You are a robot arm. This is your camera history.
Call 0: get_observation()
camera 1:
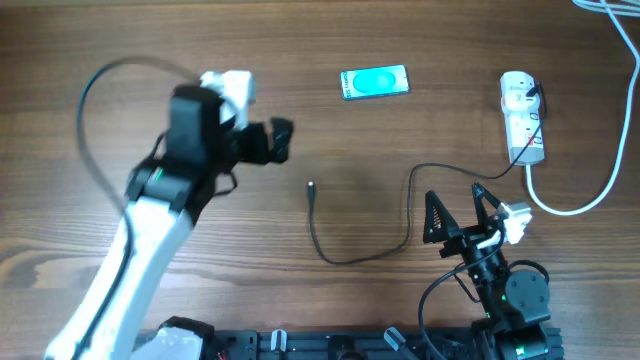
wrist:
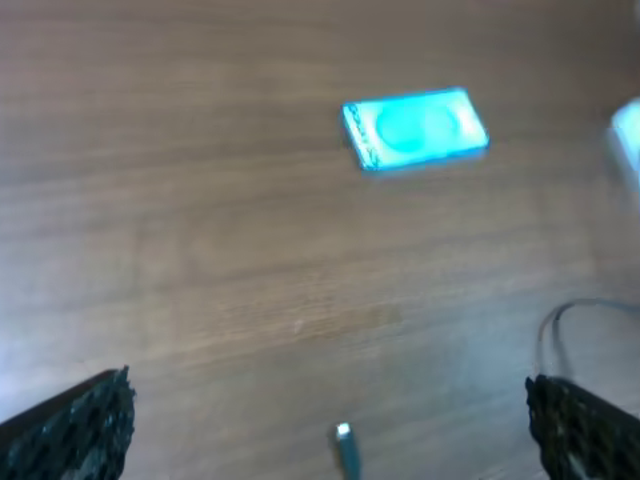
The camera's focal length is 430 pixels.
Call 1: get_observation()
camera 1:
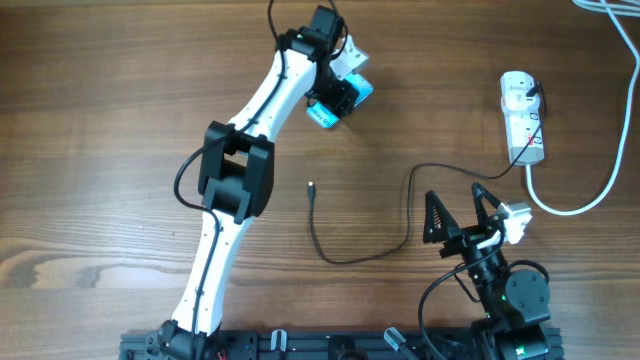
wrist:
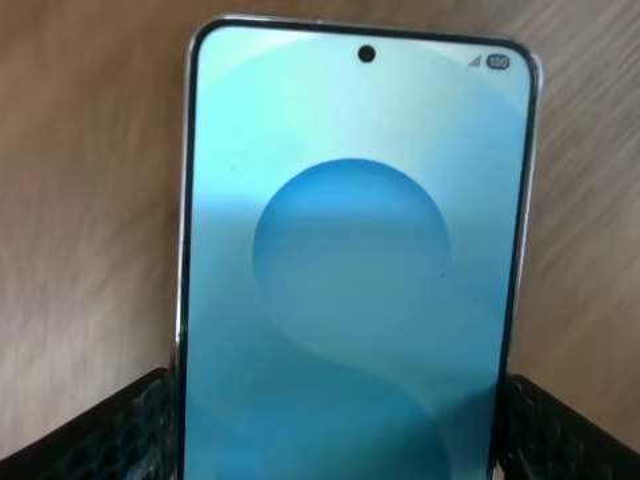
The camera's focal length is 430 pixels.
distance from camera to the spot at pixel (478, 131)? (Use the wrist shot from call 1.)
The camera is 8.1 cm from the spot at pixel (478, 131).

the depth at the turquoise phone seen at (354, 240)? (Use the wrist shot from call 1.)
Roughly 8.4 cm.

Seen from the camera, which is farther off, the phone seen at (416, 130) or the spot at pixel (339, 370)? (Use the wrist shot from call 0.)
The phone seen at (416, 130), it's more distant.

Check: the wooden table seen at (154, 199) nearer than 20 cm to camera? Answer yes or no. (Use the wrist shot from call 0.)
No

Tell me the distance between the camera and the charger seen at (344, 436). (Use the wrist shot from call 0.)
I'd say 29.7 cm.

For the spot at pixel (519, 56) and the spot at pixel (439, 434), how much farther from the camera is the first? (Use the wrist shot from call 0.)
Roughly 16.8 cm farther from the camera.

